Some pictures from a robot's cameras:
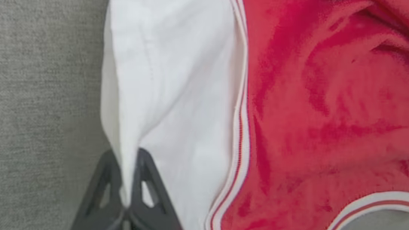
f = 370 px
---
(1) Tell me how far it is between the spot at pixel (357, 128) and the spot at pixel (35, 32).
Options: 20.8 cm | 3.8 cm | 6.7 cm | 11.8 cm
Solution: 20.8 cm
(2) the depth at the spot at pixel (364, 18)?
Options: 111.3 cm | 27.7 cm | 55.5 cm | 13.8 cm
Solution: 27.7 cm
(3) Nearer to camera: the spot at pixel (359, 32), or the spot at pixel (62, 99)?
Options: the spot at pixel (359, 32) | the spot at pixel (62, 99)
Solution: the spot at pixel (62, 99)
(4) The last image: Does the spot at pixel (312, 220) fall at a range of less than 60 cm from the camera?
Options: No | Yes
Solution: Yes
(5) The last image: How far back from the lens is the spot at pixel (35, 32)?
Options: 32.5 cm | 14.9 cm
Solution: 14.9 cm
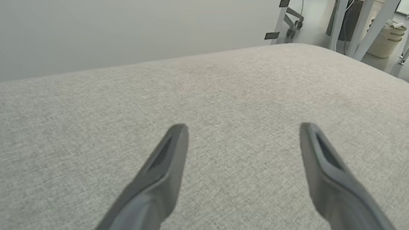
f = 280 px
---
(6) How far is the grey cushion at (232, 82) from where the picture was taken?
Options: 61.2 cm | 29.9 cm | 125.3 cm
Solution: 29.9 cm
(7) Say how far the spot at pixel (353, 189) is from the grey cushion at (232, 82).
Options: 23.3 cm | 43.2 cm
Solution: 23.3 cm
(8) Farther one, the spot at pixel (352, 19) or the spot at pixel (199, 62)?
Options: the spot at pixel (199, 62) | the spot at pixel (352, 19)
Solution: the spot at pixel (352, 19)
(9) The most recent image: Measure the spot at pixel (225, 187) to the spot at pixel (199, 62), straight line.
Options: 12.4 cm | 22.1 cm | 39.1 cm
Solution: 22.1 cm
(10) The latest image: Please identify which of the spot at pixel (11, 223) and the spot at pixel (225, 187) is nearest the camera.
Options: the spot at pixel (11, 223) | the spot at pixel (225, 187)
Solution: the spot at pixel (11, 223)
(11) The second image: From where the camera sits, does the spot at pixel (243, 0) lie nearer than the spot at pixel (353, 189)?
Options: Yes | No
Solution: No
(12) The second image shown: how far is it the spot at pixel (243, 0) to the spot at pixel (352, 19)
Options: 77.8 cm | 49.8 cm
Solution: 77.8 cm
